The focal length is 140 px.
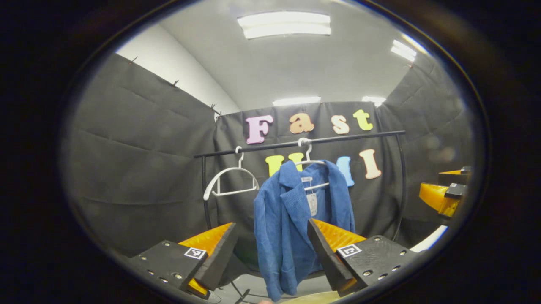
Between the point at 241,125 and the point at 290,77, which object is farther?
the point at 290,77

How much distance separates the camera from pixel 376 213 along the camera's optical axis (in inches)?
31.20

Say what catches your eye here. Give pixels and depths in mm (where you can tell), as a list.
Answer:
- white hanger (309,161)
- blue corduroy jacket (291,219): 341 mm

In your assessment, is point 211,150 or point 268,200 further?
point 211,150

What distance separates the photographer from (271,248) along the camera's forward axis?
30.8 cm

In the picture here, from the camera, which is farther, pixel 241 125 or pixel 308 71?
pixel 308 71

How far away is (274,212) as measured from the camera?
0.362m

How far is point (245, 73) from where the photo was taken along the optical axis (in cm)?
228.7

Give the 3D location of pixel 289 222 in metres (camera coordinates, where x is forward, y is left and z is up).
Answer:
(0.347, -0.058, -0.232)

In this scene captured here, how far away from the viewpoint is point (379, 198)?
0.830 meters

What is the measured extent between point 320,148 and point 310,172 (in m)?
0.703

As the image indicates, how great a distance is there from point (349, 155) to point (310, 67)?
6.972 ft

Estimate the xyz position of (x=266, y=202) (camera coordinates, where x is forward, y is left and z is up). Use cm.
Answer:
(36.1, 1.0, -15.7)

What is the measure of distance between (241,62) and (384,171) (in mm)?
2871

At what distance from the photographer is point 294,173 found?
0.401 metres

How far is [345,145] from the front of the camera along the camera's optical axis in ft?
3.513

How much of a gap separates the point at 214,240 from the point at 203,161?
578 mm

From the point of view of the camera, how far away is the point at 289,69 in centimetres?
218.3
